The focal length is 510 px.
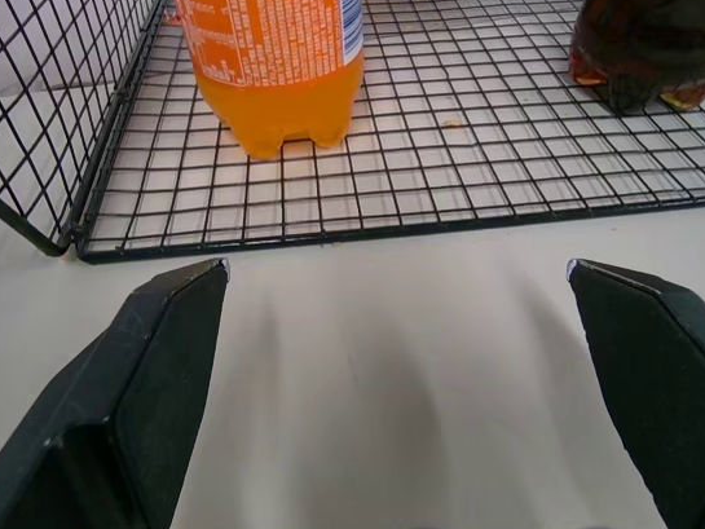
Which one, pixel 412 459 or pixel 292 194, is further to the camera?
pixel 292 194

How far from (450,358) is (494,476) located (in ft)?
0.104

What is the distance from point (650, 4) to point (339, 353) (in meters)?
0.166

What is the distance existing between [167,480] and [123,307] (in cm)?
2.6

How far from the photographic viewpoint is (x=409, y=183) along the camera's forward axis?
184mm

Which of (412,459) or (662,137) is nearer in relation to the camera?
(412,459)

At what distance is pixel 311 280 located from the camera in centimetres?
15.8

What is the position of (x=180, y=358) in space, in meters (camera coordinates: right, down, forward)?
(-0.026, 0.014, 0.078)

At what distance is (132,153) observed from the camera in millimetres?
202

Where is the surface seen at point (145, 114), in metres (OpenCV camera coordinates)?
(-0.089, -0.065, 0.219)

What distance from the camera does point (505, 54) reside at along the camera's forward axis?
9.67 inches

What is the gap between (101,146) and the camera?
199 mm

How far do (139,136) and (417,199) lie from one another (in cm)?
11.8

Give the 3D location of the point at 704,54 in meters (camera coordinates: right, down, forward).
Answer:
(0.129, -0.077, 0.183)

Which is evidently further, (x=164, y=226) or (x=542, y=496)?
(x=164, y=226)

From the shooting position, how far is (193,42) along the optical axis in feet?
0.541

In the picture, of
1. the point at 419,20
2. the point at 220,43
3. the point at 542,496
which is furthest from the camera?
the point at 419,20

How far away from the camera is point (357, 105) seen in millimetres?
219

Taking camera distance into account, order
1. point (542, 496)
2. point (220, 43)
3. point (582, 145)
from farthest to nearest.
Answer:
point (582, 145) → point (220, 43) → point (542, 496)

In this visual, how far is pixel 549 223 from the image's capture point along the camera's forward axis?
0.559ft

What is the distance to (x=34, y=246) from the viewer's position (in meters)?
0.169

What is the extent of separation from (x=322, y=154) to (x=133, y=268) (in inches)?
3.15

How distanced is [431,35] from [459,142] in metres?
0.095
